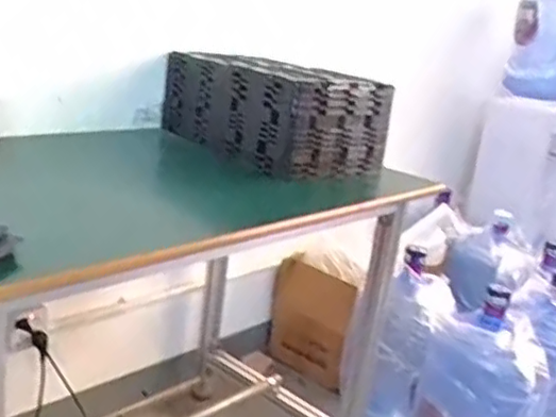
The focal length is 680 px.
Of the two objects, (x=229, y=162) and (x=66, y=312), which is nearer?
(x=229, y=162)

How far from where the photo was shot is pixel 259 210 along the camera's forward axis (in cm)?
138.4

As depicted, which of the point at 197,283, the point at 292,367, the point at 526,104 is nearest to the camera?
the point at 197,283

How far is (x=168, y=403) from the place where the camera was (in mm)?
1806

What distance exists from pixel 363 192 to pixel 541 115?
1138 millimetres

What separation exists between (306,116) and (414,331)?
2.284 feet

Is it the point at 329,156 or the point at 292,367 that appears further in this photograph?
the point at 292,367

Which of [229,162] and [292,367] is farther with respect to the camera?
[292,367]

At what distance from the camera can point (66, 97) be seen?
1378 millimetres

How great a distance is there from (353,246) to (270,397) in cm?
46.1

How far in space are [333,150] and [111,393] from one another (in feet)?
2.894

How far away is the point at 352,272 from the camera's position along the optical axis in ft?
6.206

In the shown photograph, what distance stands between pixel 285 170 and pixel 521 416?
31.14 inches

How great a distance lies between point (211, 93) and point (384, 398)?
926 millimetres

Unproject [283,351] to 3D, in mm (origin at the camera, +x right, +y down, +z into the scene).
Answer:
(16, 425, 2031)

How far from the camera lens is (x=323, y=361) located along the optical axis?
1.975m

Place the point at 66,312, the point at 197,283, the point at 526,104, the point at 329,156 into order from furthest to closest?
the point at 526,104 > the point at 197,283 > the point at 66,312 > the point at 329,156

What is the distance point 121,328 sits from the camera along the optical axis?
166.0 cm

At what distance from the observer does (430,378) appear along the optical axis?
167.3cm

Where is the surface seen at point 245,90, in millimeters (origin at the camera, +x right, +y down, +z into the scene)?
(-61, -218, 1265)

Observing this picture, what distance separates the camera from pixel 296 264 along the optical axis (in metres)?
1.976

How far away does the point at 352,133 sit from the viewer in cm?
127.2

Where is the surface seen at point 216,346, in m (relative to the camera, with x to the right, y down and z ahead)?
(-0.163, 0.363, 1.795)
